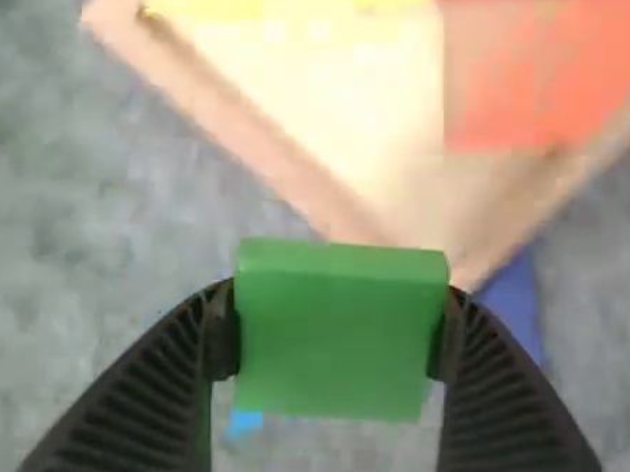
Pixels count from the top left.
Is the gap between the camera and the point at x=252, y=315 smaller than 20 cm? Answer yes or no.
Yes
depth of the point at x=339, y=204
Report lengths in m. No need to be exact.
I'd estimate 0.17 m.
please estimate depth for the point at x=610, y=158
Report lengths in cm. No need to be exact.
Approximately 17 cm.
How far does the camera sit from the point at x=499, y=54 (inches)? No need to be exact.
Looks like 6 in.
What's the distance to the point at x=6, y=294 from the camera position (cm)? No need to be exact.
Its depth is about 19 cm.
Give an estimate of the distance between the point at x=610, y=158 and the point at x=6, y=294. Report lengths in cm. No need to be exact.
It's about 18 cm.
